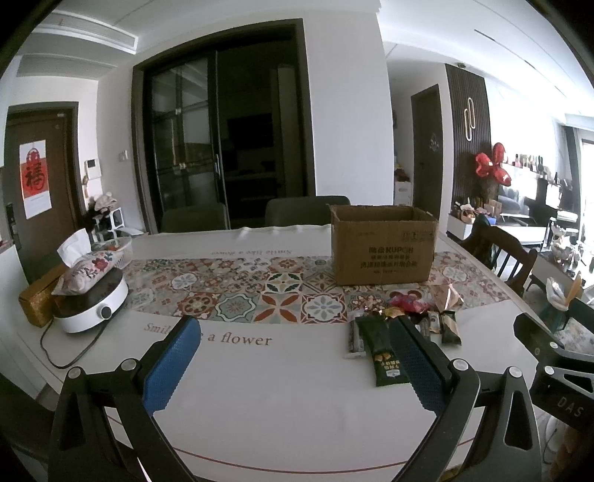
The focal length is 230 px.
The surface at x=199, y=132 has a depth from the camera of 62in.
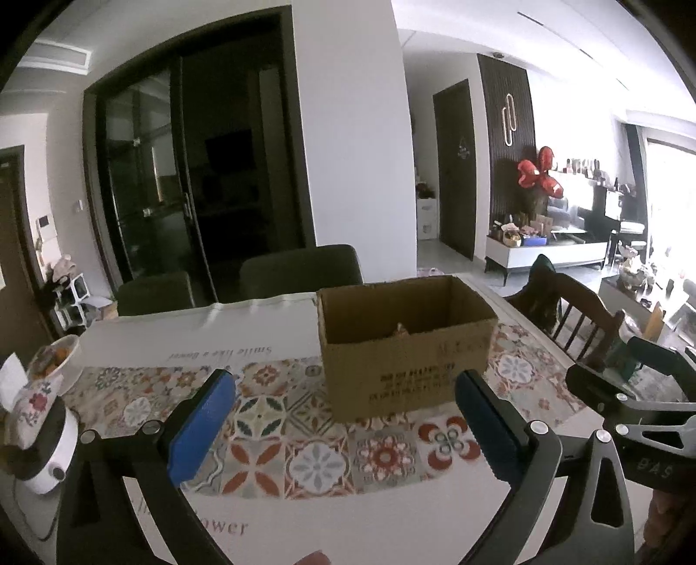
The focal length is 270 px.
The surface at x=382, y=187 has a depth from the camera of 55in.
